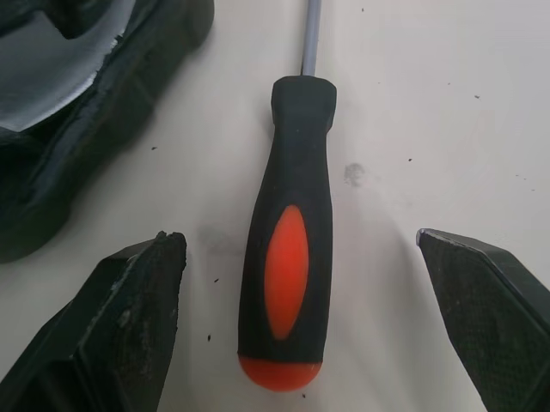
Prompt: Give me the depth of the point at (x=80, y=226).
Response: 10.7cm

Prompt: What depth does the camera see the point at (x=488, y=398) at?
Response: 6.8cm

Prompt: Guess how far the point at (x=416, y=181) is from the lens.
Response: 11.4cm

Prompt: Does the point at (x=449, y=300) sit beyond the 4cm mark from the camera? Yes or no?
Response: Yes

